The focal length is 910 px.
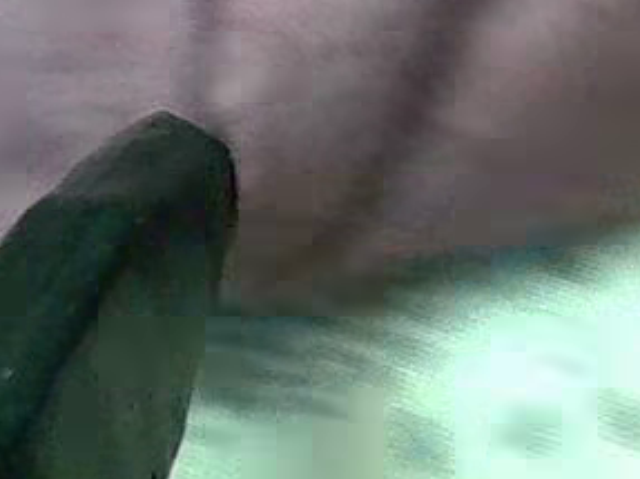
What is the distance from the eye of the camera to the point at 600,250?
136 millimetres

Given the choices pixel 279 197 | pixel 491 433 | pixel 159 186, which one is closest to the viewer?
pixel 159 186

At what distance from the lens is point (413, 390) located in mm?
133

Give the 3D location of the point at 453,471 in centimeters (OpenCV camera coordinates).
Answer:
(1.9, 3.2, 12.8)

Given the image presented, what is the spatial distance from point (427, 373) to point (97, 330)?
0.242ft

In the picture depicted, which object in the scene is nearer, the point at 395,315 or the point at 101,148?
the point at 101,148

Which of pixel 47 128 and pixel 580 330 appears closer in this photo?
pixel 47 128

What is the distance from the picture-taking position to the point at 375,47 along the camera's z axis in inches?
3.75

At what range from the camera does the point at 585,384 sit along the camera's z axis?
0.426 ft

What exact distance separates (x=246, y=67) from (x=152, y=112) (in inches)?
0.57

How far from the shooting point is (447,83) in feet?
0.32

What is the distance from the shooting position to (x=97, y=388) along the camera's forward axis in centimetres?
6.9

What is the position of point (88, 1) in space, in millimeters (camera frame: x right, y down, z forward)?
(-26, -27, 103)

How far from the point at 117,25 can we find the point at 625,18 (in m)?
0.06

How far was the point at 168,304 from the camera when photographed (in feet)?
0.27

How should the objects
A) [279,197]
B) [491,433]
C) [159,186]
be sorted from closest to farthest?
[159,186] → [279,197] → [491,433]

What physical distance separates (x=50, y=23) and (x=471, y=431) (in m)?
0.08

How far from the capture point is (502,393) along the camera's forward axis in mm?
131

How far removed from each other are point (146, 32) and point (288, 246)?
31 millimetres

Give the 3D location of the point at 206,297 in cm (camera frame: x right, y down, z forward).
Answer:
(-1.1, 0.6, 9.6)

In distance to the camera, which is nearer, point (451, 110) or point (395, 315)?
point (451, 110)

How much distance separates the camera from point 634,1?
3.80 inches

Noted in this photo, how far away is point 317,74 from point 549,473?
66mm
